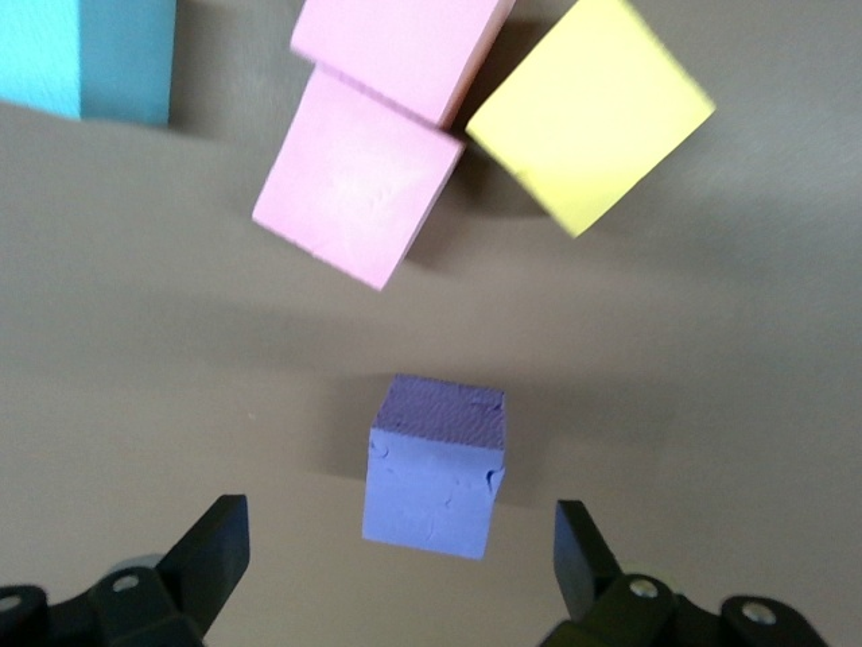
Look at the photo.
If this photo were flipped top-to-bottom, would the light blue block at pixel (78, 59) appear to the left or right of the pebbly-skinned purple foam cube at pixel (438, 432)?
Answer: Left
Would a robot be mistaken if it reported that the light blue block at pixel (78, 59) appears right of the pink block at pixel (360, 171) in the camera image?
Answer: Yes
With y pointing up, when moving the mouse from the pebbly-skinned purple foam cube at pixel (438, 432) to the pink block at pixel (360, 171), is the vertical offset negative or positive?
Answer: Positive
